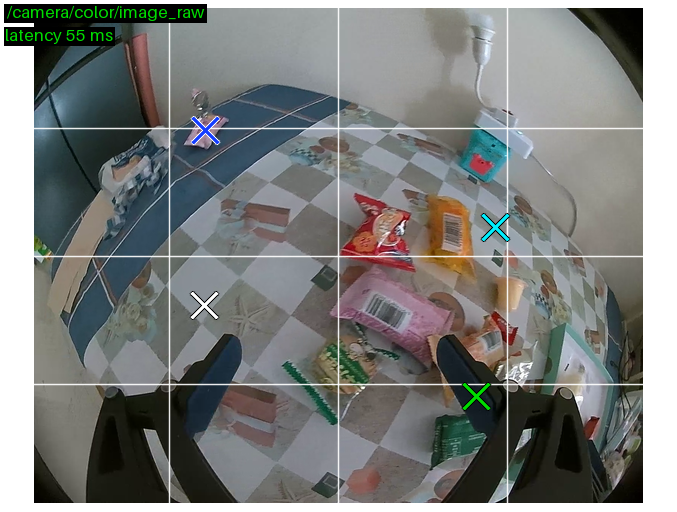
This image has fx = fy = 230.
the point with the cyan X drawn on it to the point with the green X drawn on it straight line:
33.0 centimetres.
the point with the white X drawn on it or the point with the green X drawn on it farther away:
The point with the white X drawn on it.
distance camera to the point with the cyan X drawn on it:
30.4 centimetres.
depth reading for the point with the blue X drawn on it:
29.7 centimetres.
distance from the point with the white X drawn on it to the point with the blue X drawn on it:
30.0 centimetres.
